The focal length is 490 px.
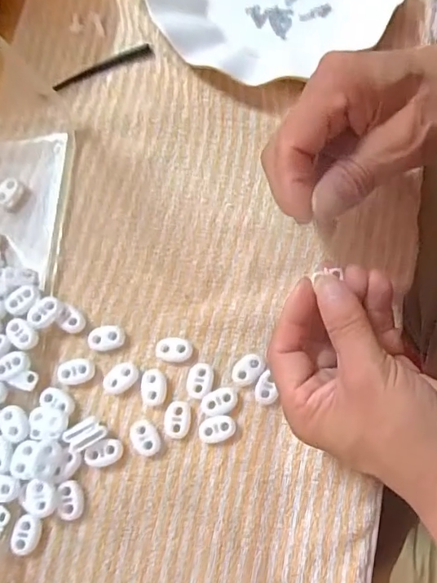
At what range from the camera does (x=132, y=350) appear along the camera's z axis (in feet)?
1.08

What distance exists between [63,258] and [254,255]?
12.8 cm

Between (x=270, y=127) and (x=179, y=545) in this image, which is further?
(x=270, y=127)

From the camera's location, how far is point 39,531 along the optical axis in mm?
304

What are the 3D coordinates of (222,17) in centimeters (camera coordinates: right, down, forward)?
(0.8, -20.2, 39.7)

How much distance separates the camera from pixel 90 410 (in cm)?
32.3

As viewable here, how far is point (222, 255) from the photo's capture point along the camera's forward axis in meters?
0.34

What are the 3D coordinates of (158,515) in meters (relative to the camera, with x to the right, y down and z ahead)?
(-0.033, 0.134, 0.296)

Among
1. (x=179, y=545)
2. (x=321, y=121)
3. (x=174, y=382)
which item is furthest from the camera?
(x=174, y=382)

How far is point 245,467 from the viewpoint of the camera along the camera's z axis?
29.5cm

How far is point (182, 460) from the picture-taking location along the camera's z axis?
30.3cm

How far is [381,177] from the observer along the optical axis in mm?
256

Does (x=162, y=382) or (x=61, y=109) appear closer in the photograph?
(x=162, y=382)

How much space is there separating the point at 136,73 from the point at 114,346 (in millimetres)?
207

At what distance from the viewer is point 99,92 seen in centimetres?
40.1

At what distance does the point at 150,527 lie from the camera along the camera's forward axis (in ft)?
0.97

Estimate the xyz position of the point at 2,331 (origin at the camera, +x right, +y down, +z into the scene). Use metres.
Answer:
(-0.129, 0.028, 0.340)

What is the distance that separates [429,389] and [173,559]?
0.18 meters

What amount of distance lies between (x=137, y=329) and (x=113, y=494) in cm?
10.2

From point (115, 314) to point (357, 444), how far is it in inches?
7.30

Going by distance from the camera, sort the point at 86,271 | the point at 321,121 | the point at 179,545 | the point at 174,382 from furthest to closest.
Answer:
the point at 86,271 > the point at 174,382 > the point at 179,545 > the point at 321,121

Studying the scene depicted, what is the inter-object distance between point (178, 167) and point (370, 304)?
17.8 centimetres

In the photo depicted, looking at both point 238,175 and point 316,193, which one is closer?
point 316,193
